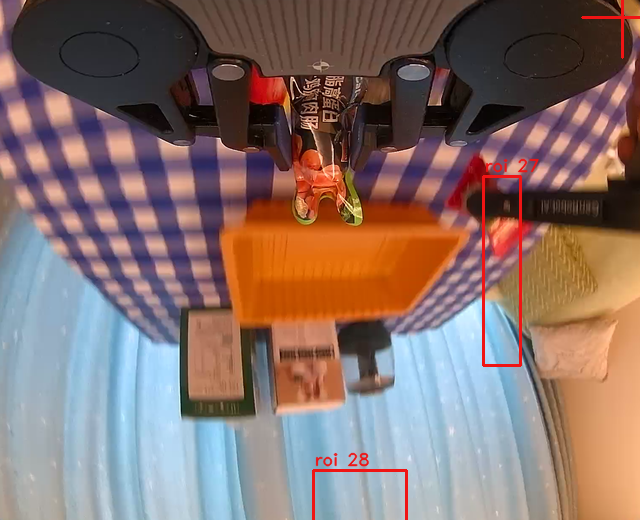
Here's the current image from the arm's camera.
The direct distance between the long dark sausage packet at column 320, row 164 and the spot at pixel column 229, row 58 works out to 0.08 meters.
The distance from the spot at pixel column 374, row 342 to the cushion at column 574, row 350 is 1.10 meters.
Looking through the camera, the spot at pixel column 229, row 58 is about 0.05 meters away.
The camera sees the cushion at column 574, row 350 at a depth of 1.04 meters.
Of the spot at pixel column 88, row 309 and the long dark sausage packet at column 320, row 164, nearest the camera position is the long dark sausage packet at column 320, row 164.
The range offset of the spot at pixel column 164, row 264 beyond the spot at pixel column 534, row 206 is 0.29 meters.
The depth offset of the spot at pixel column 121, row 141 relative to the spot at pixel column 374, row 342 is -0.44 meters.
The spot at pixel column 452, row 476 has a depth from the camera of 0.85 meters.
